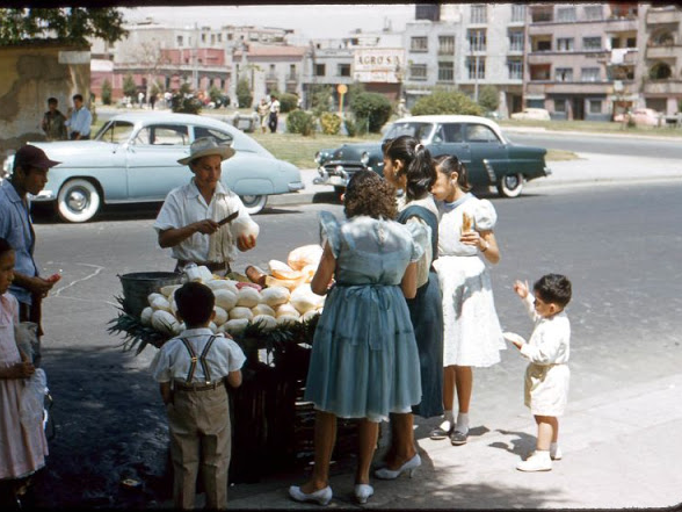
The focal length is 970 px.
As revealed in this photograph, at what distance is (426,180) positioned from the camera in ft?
17.2

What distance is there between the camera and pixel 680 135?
2069 inches

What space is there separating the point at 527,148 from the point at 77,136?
30.6ft

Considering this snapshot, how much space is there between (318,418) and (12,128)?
54.3ft

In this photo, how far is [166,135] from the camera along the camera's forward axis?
51.3 ft

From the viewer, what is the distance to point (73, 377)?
6834mm

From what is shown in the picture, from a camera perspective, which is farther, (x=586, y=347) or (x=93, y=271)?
(x=93, y=271)

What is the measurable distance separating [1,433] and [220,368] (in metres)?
0.97

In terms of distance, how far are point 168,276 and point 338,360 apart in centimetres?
123

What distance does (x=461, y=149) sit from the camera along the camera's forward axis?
19461mm

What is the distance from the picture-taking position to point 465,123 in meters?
19.6

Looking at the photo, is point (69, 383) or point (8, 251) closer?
point (8, 251)

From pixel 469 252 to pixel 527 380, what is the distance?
32.9 inches

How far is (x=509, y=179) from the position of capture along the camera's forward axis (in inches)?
813

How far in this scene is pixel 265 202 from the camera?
655 inches

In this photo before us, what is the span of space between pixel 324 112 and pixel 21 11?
2151cm

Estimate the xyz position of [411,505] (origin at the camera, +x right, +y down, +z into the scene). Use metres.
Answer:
(0.34, 1.22, 4.78)

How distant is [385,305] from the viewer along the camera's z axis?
4698 millimetres

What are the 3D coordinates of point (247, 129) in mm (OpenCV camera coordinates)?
(-3759, -5090, 39091)

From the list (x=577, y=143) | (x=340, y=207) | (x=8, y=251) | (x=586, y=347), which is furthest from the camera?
(x=577, y=143)

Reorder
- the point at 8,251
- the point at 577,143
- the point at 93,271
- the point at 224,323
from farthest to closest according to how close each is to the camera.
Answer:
the point at 577,143 → the point at 93,271 → the point at 224,323 → the point at 8,251

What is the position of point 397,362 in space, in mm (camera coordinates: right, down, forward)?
(277, 526, 4792)

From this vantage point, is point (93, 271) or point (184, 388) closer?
point (184, 388)
